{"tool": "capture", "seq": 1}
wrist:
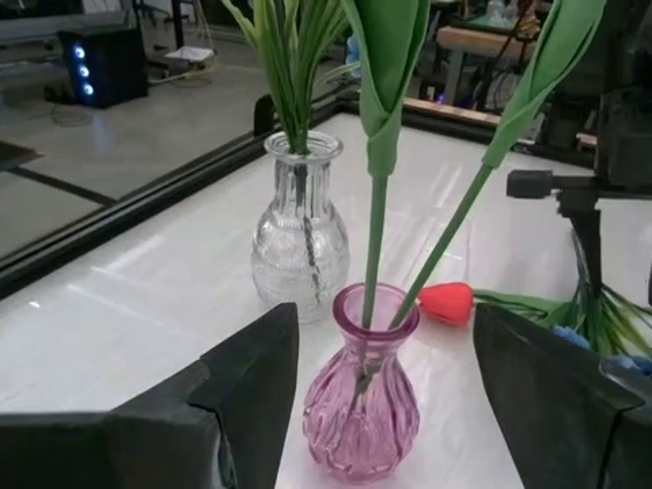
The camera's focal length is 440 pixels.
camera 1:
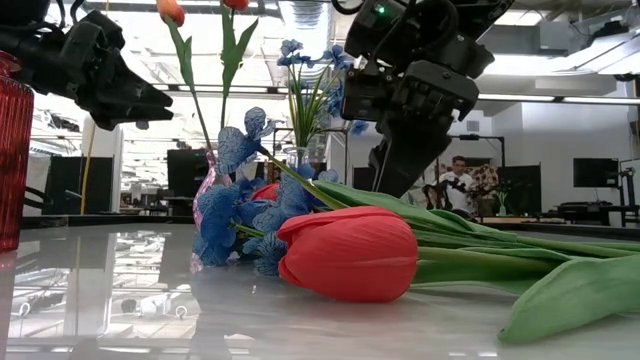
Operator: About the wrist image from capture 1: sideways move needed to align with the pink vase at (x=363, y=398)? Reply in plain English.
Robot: In the left-right direction, the pink vase at (x=363, y=398) is displaced from the claw by 0.1 inches left.
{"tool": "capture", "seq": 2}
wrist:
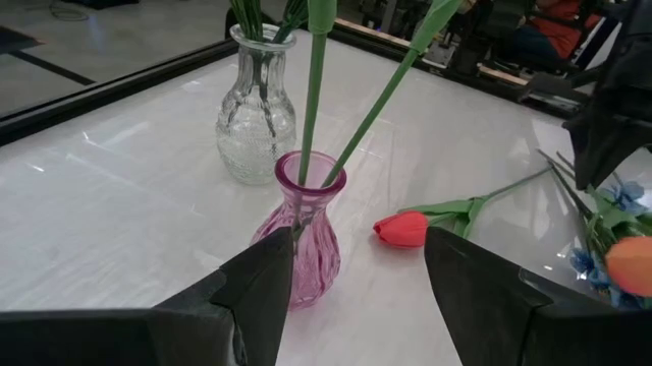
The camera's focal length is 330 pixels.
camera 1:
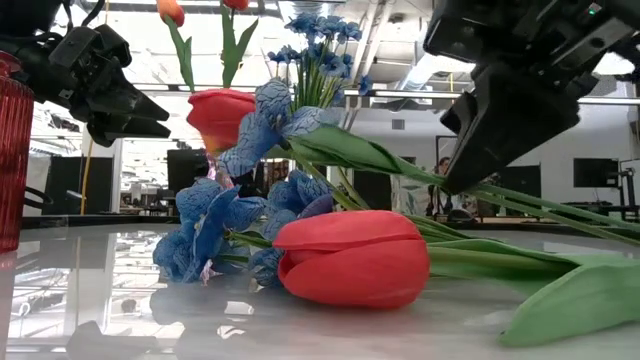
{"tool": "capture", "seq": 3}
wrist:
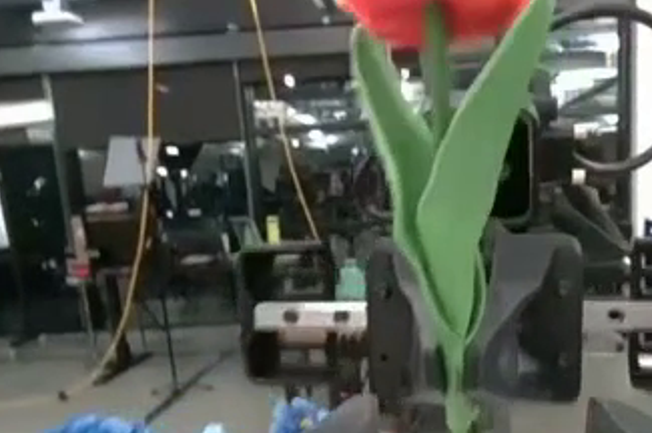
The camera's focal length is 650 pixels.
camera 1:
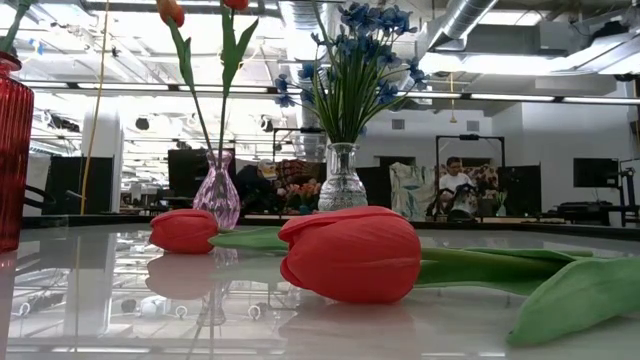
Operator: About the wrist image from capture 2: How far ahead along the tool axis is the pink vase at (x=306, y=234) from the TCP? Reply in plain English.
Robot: Looking down the gripper's axis, the fingertips are behind the pink vase at (x=306, y=234) by 2.7 inches.
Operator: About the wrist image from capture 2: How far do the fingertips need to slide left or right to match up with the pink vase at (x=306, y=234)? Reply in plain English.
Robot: The left/right displacement of the pink vase at (x=306, y=234) relative to the tool tip is 0.9 inches left.
